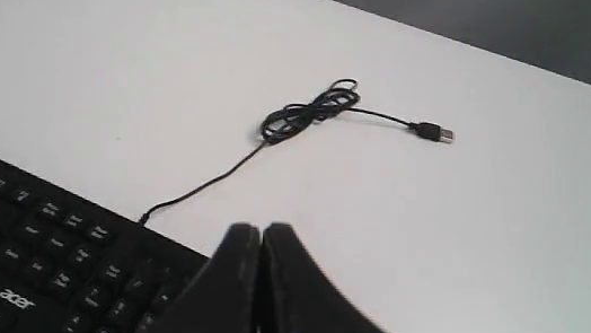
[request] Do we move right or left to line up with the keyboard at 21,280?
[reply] left
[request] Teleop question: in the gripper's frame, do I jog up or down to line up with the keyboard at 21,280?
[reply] down
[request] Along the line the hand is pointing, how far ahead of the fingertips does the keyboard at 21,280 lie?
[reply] about 190 millimetres
